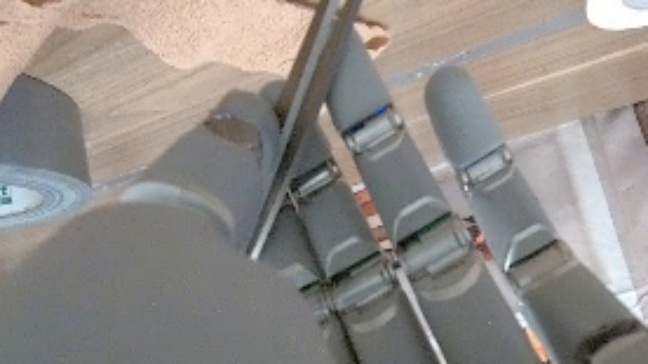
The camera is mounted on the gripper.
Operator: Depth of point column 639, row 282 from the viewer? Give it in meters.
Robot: Its depth is about 0.536 meters.
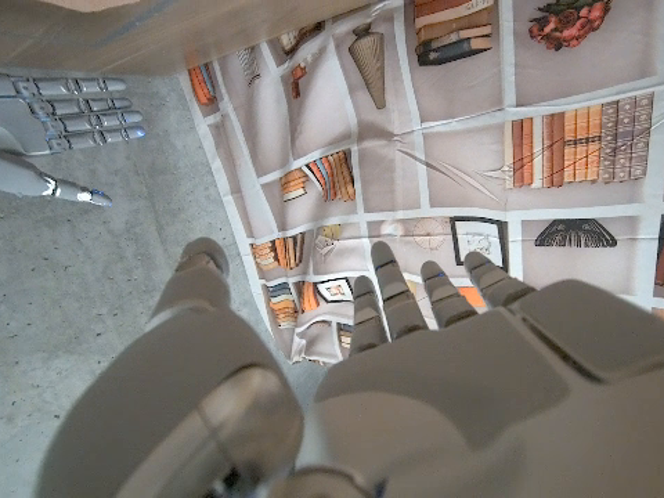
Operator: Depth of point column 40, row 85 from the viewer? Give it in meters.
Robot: Its depth is about 0.428 meters.
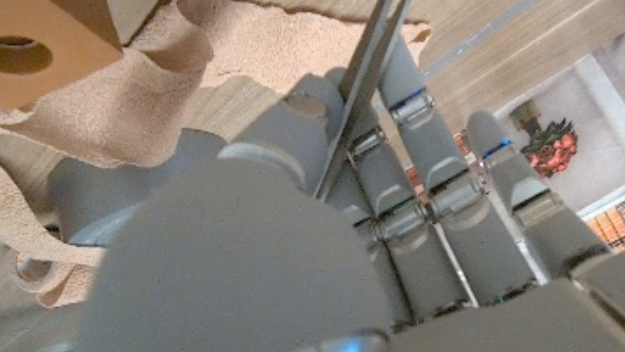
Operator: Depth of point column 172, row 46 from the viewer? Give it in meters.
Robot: Its depth is about 0.227 meters.
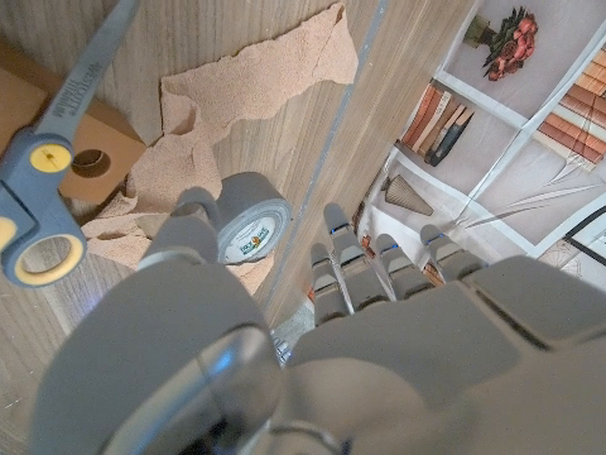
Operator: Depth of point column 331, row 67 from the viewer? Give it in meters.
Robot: Its depth is about 0.328 meters.
